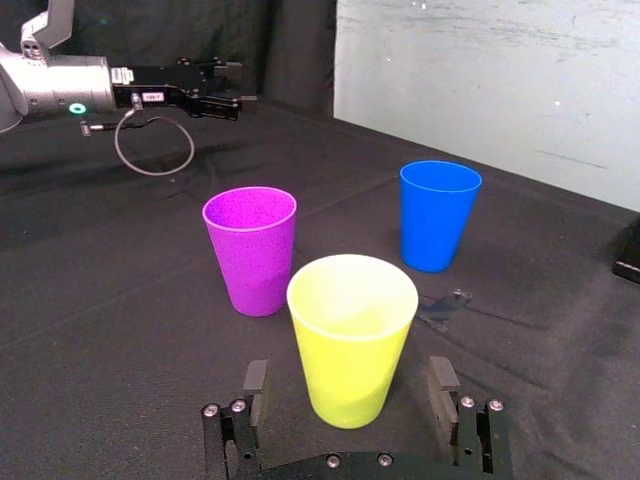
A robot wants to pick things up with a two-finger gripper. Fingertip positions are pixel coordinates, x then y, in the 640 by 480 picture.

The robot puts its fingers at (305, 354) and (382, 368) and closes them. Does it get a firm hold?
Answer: No

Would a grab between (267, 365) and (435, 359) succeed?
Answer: Yes

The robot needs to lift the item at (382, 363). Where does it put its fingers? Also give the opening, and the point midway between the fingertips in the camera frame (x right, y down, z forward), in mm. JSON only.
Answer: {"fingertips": [[269, 329], [432, 340]], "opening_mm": 85, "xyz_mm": [14, 46, 205]}

